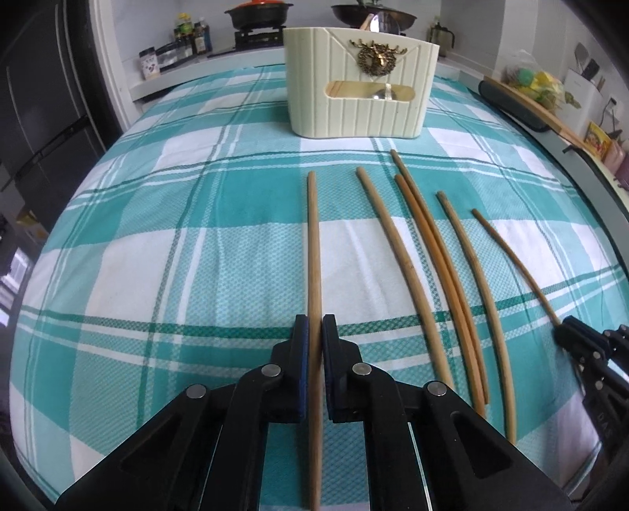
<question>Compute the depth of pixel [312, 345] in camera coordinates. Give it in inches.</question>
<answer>approximately 4.5 inches</answer>
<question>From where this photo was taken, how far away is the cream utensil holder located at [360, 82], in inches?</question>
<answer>approximately 7.3 inches</answer>
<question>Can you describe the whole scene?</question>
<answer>Several long, thin brown sticks lie on a table covered with a teal and white checked cloth, with a cream container at the far end. Black gripper parts reach in from the bottom and right edges. Behind the table are kitchen counters holding pans, jars and other items.</answer>
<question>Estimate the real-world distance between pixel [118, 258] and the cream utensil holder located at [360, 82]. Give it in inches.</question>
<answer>approximately 10.5 inches</answer>
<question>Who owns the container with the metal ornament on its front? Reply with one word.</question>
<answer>Unknown</answer>
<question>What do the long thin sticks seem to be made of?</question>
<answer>They seem to be made of wood.</answer>
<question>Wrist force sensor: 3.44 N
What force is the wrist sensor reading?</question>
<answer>The wrist force sensor reads 3.44 N.</answer>
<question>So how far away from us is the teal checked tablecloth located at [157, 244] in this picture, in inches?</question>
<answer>approximately 6.2 inches</answer>
